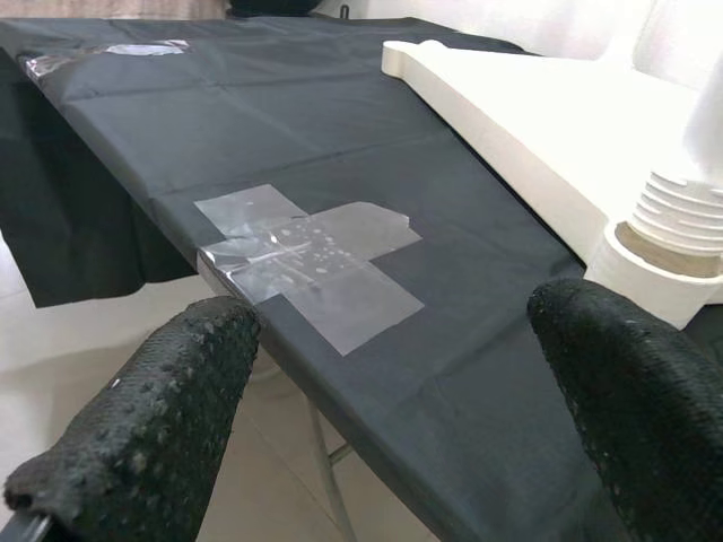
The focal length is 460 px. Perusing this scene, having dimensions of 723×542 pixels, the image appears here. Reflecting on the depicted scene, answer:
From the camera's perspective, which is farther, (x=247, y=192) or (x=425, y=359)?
(x=247, y=192)

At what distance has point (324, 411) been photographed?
194mm

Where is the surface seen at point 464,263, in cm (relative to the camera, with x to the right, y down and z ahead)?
(6.0, -0.5, 26.8)

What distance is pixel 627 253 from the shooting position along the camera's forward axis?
22.7 cm

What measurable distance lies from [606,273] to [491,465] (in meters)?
0.135

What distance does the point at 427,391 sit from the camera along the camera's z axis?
183 mm

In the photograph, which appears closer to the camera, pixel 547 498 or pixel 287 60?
pixel 547 498

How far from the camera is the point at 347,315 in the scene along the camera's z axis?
0.718ft

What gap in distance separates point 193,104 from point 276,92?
9.8cm

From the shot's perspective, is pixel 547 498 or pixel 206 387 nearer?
pixel 206 387

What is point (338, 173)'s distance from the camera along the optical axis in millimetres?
353

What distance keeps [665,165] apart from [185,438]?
24.1cm

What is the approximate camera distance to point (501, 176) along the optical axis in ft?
1.263

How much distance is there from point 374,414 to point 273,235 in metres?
0.136

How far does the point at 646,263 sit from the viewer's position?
8.71 inches

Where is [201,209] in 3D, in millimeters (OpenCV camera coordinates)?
(-102, -40, 290)

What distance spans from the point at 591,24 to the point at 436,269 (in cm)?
85.9

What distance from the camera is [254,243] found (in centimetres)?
26.4

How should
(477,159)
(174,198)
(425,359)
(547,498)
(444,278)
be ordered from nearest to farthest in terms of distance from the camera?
(547,498) < (425,359) < (444,278) < (174,198) < (477,159)

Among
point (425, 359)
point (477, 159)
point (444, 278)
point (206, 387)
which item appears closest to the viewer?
point (206, 387)

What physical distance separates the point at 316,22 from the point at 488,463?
2.921 ft

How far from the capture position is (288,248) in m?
0.262

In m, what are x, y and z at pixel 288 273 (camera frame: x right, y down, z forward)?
(-0.039, 0.001, 0.243)
